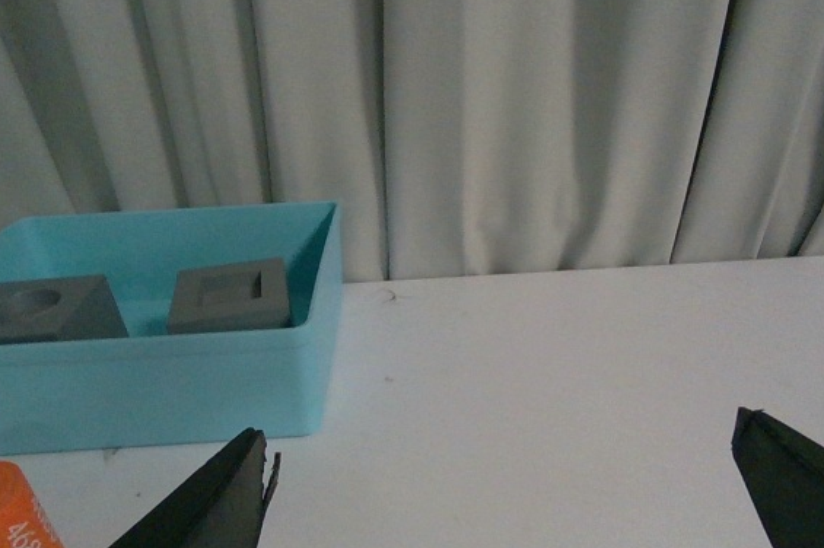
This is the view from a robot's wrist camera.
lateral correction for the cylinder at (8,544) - Left
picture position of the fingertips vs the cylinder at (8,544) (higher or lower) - Higher
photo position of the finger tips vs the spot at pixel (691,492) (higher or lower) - Higher
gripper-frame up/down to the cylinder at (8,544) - Down: 19cm
